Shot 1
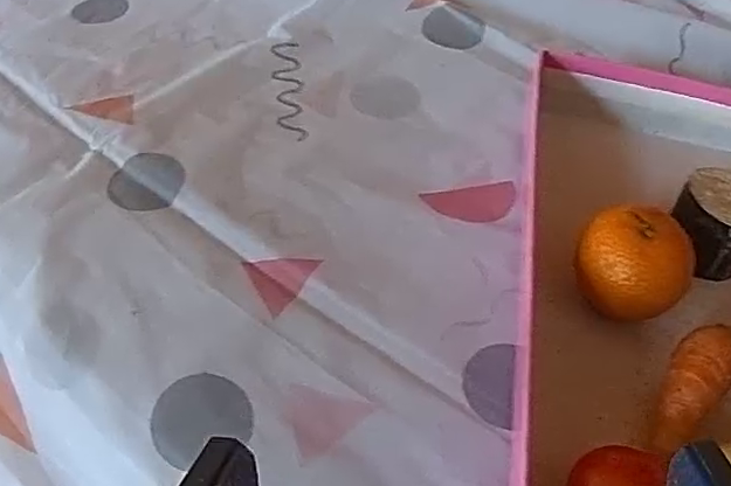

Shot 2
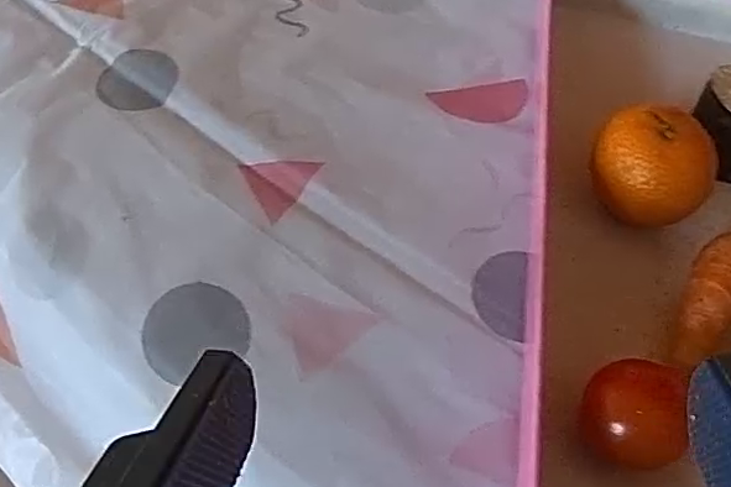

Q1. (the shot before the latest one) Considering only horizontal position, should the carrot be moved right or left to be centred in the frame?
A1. left

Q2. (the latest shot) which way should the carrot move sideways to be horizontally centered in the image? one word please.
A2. left

